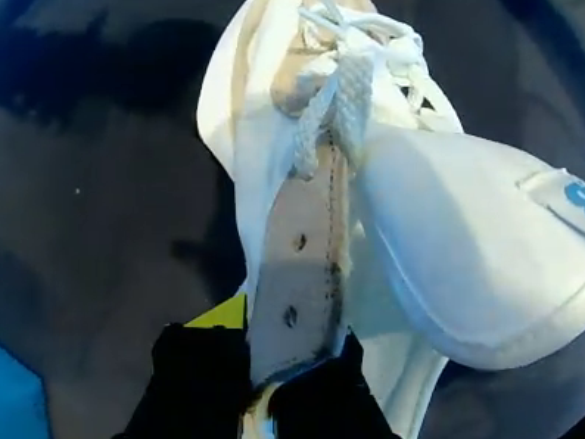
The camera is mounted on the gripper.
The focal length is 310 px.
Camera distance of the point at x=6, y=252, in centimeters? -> 24.0
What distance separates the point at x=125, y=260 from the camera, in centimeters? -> 23.9
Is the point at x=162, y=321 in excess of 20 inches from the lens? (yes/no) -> no
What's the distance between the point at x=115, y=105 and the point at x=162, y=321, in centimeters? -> 19.6
